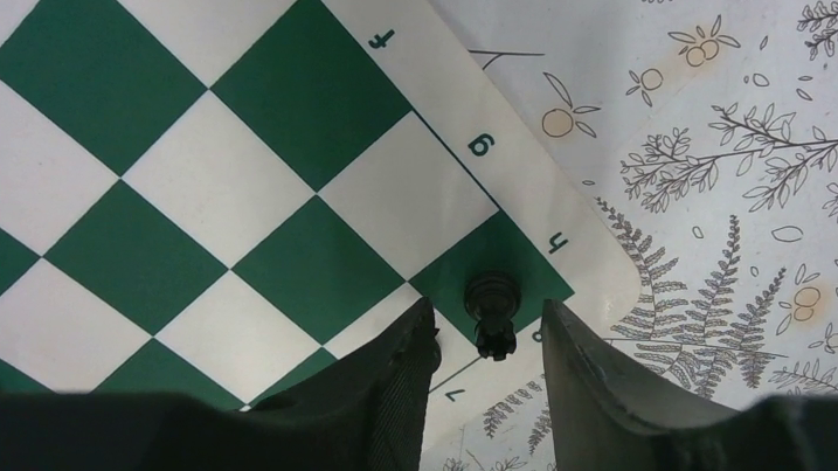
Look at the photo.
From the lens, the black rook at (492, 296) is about 15 centimetres away.
